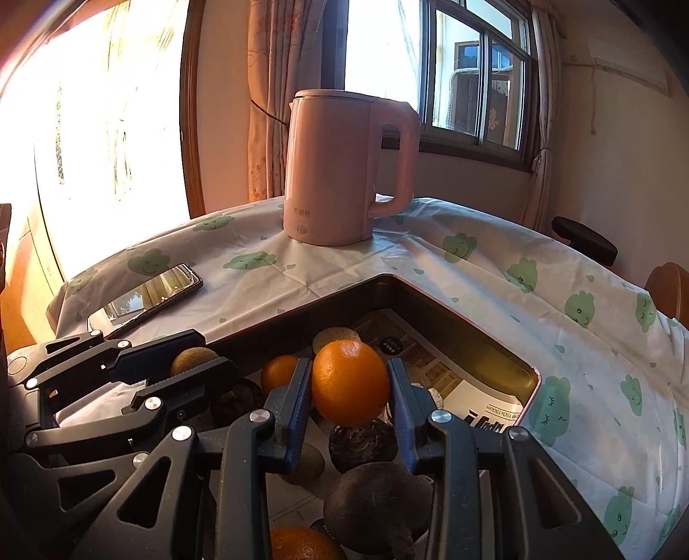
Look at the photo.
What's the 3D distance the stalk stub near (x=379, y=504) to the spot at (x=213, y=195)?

105.4 centimetres

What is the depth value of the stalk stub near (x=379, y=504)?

7.5 centimetres

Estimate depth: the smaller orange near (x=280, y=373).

14.7 centimetres

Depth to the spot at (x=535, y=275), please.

27.3 centimetres

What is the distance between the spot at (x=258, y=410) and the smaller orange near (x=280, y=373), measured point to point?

6.9 centimetres

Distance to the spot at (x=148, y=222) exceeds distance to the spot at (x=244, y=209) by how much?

39.9 centimetres

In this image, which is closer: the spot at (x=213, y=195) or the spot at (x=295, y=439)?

the spot at (x=295, y=439)

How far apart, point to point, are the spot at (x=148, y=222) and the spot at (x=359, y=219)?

94.1 centimetres

